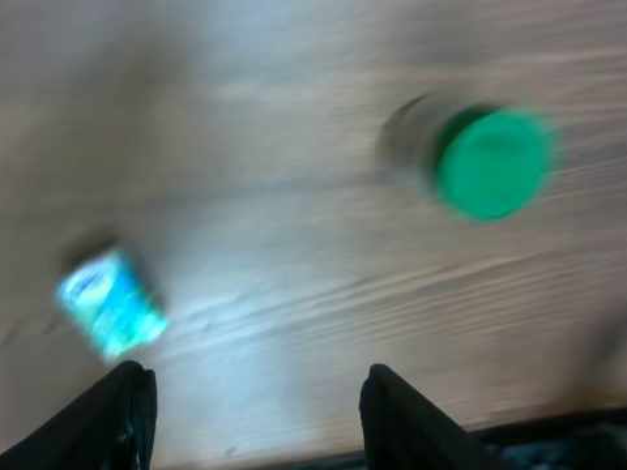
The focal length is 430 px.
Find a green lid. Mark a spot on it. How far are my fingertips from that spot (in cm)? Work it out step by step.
Where the fingertips would meet: at (246, 386), depth ≈ 9.5 cm
Green lid: at (494, 162), depth ≈ 23.8 cm
Forward = object depth − fingertip depth = 23.8 − 9.5 = 14.3 cm
Right of the fingertips ≈ 13.8 cm
Down from the fingertips ≈ -7.5 cm
Distance = √(forward² + right² + down²) = √(14.3² + 13.8² + (-7.5)²) = 21.2 cm
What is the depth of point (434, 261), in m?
0.358
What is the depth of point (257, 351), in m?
0.373
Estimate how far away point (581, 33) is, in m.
0.297
